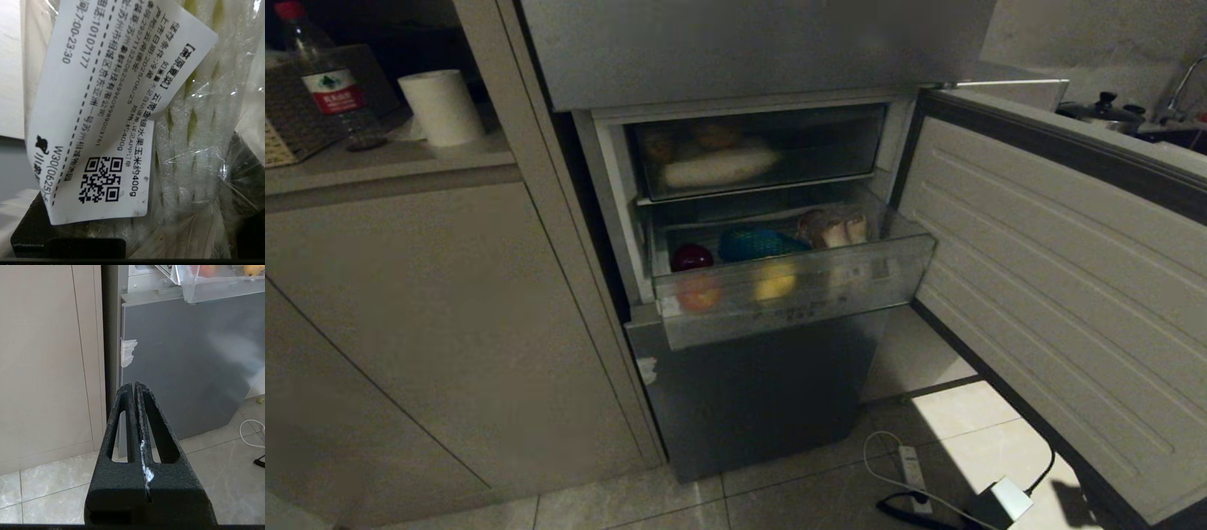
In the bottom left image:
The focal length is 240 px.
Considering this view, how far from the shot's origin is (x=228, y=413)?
3.942 ft

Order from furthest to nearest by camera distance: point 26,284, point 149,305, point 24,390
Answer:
point 24,390, point 149,305, point 26,284

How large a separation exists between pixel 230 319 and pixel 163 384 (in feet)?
0.910

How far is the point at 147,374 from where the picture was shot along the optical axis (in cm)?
75.7

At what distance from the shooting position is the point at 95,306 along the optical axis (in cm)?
61.5

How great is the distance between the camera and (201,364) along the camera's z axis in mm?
822

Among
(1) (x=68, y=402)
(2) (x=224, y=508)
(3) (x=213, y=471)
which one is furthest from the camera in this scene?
(3) (x=213, y=471)

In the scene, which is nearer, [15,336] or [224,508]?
[15,336]

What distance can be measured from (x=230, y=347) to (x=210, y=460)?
592 millimetres

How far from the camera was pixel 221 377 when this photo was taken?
928 millimetres

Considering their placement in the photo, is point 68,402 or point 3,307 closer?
point 3,307

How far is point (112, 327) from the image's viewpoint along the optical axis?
66.3 centimetres

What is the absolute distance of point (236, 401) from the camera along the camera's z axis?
3.703ft

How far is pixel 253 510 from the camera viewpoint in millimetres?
1020

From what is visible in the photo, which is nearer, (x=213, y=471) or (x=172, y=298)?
(x=172, y=298)

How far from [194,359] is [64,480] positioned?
76.5 centimetres

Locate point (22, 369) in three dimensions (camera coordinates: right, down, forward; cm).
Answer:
(-31.9, -8.0, 66.4)

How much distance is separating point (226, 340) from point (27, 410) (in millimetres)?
696

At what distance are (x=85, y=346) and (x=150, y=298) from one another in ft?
0.759

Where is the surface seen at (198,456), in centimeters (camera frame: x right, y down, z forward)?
(31.7, 28.8, 118.1)

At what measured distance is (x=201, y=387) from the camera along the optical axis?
93.0 centimetres

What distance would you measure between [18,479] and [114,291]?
90.2 cm

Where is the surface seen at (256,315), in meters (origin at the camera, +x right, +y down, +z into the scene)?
(0.371, -0.246, 0.745)
